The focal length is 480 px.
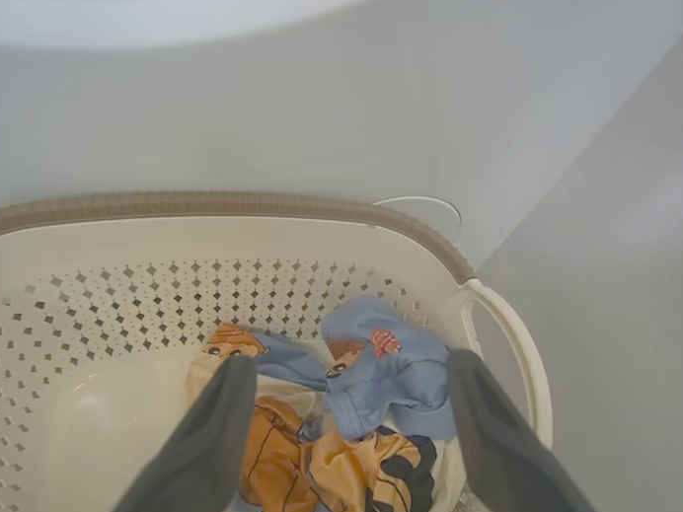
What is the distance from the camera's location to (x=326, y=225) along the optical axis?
30.1 cm

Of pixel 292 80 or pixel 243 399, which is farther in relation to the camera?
pixel 292 80

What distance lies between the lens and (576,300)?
490mm

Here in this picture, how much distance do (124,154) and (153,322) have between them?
0.136m

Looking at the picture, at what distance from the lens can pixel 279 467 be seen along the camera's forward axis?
299 mm

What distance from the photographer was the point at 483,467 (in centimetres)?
7.7

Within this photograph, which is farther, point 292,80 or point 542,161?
point 542,161

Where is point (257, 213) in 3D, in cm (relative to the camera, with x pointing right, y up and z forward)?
(-4.9, 2.4, 28.8)

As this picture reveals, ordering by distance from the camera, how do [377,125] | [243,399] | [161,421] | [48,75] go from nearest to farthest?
[243,399]
[48,75]
[377,125]
[161,421]

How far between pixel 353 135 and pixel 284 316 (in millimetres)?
157

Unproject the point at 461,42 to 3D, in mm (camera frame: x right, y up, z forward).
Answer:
(55, 98, 232)

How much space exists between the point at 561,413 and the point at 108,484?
1.203 feet

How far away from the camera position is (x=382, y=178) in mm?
300

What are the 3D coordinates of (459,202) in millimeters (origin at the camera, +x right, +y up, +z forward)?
(82, 37, 339)

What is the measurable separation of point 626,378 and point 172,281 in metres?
0.420

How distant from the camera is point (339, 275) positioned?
33.2 cm

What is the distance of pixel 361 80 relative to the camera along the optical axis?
23.9 centimetres

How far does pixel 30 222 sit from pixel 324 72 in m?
0.168

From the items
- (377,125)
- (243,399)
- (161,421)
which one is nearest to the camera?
(243,399)

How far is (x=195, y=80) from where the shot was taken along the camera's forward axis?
0.732 feet

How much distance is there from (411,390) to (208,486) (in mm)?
199

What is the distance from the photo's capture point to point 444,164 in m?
0.301

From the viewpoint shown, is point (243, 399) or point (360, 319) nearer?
point (243, 399)
